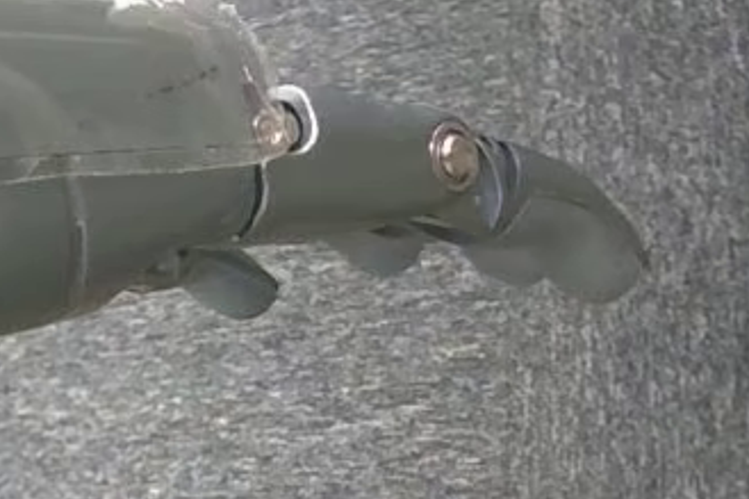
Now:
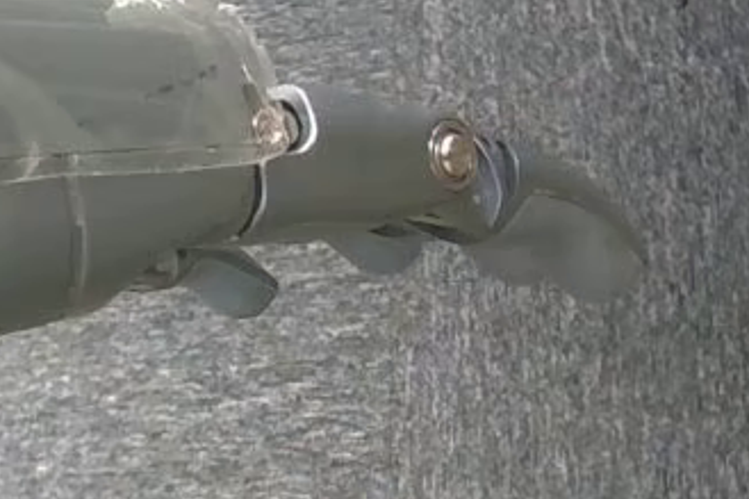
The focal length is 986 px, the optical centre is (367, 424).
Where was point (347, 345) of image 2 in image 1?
[461, 366]
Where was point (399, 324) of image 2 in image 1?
[517, 344]
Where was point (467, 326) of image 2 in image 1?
[589, 346]
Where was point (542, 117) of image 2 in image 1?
[670, 121]
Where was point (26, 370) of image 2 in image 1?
[139, 391]
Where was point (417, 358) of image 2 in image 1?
[536, 380]
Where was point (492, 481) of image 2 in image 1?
out of view
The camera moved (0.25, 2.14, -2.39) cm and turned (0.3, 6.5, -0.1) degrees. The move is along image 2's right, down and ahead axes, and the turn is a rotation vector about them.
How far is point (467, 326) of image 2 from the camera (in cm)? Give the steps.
Same point in image 1: (589, 346)
Lens distortion: small
With the camera's turn undone = (589, 346) rotated by (-0.3, -6.5, 0.1) degrees = (474, 353)
Disparity in y = 353 - 326 = 27 px
Pixels from centre = 353 - 424 = -71 px
Depth = (focal length * move down - pixels from centre * move ahead) / disparity = (986 * 2.14 - (-71) * (-2.39)) / 27 = (2110.04 - 169.69) / 27 = 1940.35 / 27 = 71.9 cm
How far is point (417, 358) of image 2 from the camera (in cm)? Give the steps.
Same point in image 1: (536, 380)
Lens distortion: small
With the camera's turn undone = (536, 380) rotated by (-0.3, -6.5, 0.1) degrees = (423, 386)
Disparity in y = 386 - 358 = 28 px
Pixels from centre = 386 - 424 = -38 px
Depth = (focal length * move down - pixels from centre * move ahead) / disparity = (986 * 2.14 - (-38) * (-2.39)) / 28 = (2110.04 - 90.82) / 28 = 2019.22 / 28 = 72.1 cm
